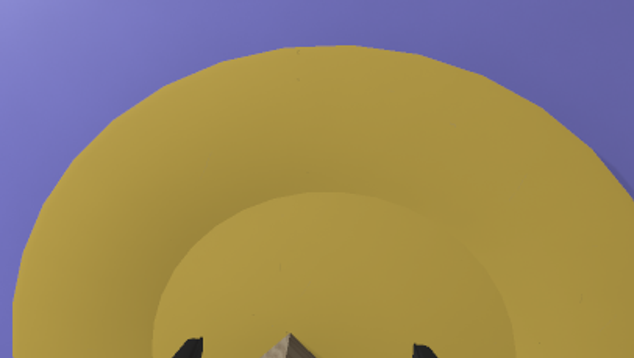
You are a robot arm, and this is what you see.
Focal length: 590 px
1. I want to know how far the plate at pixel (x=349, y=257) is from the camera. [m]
About 0.223 m
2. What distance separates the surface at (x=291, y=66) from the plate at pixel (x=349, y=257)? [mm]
About 75 mm
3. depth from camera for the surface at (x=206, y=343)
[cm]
About 23.6 cm
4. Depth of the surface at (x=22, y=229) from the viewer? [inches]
About 9.1 in
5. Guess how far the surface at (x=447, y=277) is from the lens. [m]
About 0.223 m
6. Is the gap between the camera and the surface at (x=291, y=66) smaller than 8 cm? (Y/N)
N
